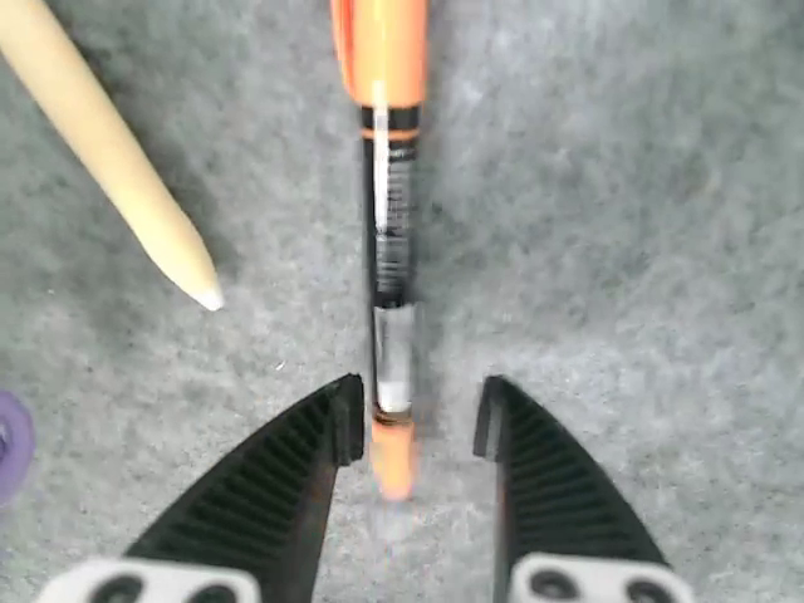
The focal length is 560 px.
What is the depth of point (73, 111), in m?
0.106
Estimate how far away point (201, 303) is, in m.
0.130
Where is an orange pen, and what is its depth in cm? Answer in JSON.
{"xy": [381, 34], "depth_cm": 9.6}
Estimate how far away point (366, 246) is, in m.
0.130
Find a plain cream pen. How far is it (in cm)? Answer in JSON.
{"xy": [38, 49], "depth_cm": 10.0}
